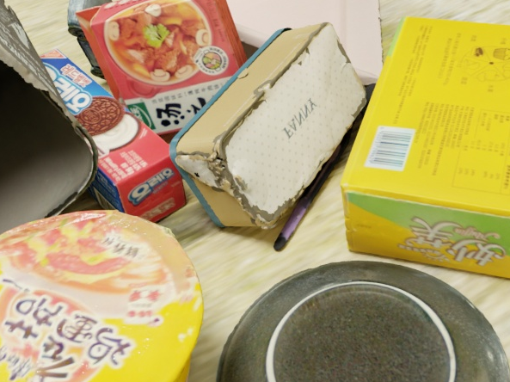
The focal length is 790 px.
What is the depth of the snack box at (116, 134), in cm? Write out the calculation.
Endpoints: (63, 54), (128, 214)
Real span ~ 14.3 cm
Span in pixels = sqrt((128 - 63)**2 + (214 - 54)**2) = 173 px
Distance from the camera = focal length * real span / span in pixels = 790 * 14.3 / 173 = 65.3 cm
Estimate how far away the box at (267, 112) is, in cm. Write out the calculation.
Endpoints: (346, 55), (203, 206)
Real span ~ 16.1 cm
Span in pixels = sqrt((346 - 203)**2 + (206 - 55)**2) = 208 px
Distance from the camera = focal length * real span / span in pixels = 790 * 16.1 / 208 = 61.1 cm
